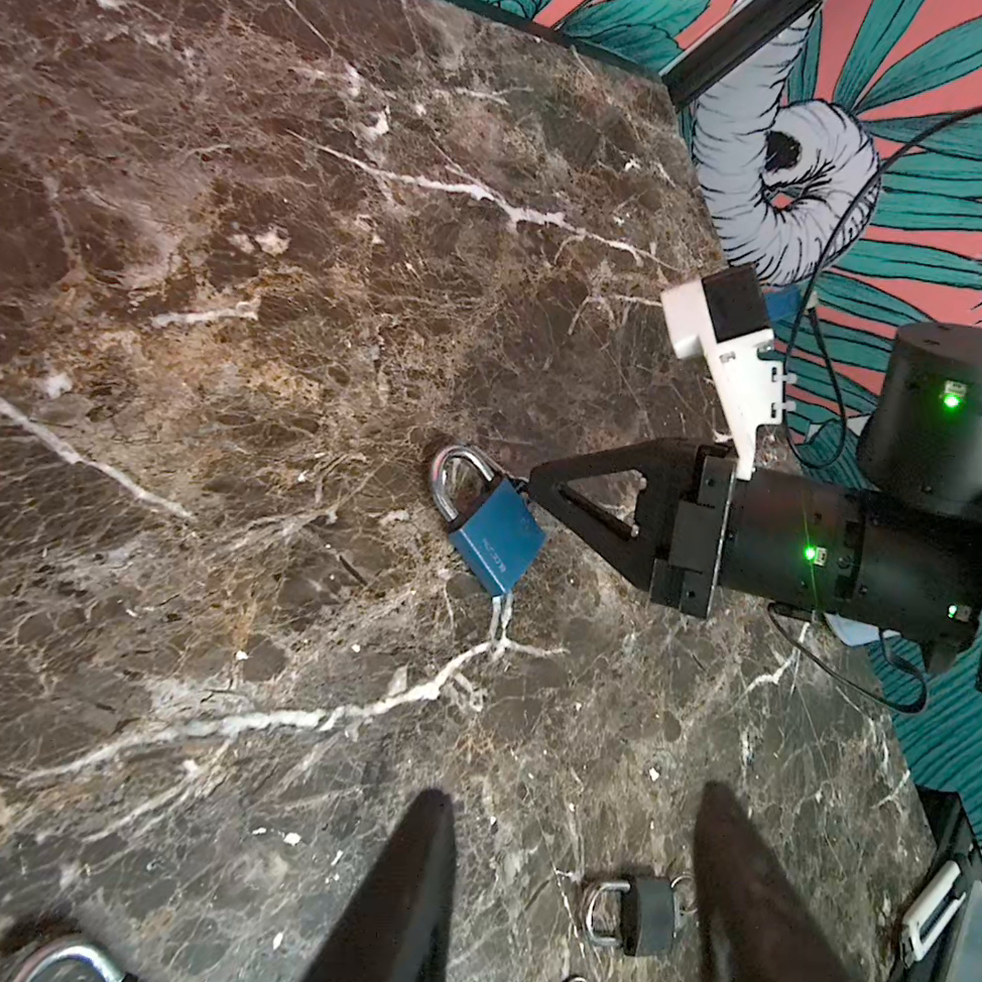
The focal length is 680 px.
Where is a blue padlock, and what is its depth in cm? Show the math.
Location: (494, 535)
Opposite edges: (440, 451), (524, 572)
Size in the image = sqrt((524 - 440)^2 + (572 - 451)^2) = 147 px
Actual size ≈ 7.2 cm
Distance = focal length * actual size / size in the image = 680 * 7.2 / 147 = 33.3 cm
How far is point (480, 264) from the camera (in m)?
0.407
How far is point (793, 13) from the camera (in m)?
0.639
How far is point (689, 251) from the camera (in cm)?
59.8
